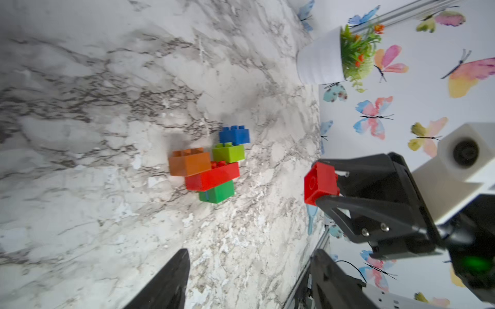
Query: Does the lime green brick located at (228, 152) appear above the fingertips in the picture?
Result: yes
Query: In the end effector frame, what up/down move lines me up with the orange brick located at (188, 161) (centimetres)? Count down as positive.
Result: -0.6
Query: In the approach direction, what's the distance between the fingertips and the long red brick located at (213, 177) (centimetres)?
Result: 10.7
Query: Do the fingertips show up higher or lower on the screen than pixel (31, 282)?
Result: higher
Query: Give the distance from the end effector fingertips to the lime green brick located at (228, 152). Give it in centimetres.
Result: 14.0
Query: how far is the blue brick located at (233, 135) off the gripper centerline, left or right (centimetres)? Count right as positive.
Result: -2.1
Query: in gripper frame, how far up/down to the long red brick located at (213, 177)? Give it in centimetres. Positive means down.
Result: 2.1
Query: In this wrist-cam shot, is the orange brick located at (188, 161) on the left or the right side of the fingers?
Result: left
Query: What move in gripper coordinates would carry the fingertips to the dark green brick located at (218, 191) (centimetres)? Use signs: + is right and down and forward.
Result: -3.7, 3.8, 10.5
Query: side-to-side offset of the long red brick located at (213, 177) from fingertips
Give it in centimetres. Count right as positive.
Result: -4.2
